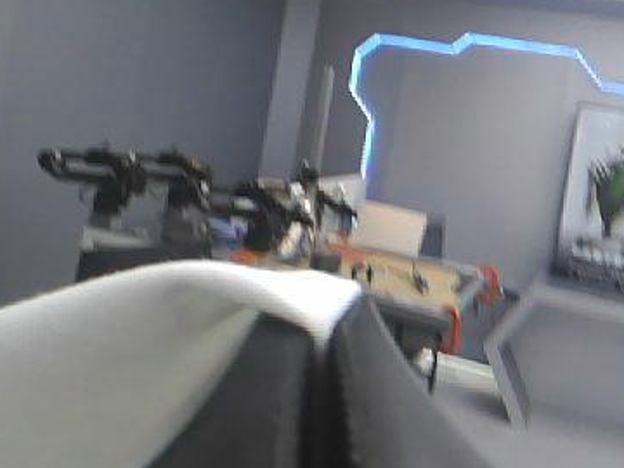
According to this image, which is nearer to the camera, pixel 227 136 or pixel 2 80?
pixel 2 80

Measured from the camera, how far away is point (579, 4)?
4.902 meters

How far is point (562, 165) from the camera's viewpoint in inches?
202.51

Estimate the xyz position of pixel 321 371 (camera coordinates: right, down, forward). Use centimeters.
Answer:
(0.1, 1.6, 10.2)

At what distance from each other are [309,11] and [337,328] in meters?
5.722

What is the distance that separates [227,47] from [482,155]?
1702 mm

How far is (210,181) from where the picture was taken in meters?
3.309

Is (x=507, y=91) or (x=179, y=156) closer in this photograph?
(x=179, y=156)

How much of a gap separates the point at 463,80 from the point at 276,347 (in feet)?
17.619

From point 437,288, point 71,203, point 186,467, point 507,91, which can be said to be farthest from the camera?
point 507,91

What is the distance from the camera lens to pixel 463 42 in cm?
526.5

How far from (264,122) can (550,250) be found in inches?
79.95

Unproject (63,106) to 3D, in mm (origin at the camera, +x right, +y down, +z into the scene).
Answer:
(-1089, -557, 3713)

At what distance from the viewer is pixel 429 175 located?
17.726 ft

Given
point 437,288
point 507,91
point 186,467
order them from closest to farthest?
point 186,467, point 437,288, point 507,91

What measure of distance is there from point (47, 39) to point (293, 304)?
3693 millimetres

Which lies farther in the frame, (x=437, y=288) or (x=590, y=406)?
(x=590, y=406)

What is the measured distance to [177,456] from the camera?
0.081 meters

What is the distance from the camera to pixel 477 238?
17.476 feet

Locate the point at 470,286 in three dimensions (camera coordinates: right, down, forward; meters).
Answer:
(0.558, 0.183, 3.065)

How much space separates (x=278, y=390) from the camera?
0.304ft

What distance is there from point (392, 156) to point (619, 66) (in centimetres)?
146.8

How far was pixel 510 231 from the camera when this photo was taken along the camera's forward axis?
17.256ft
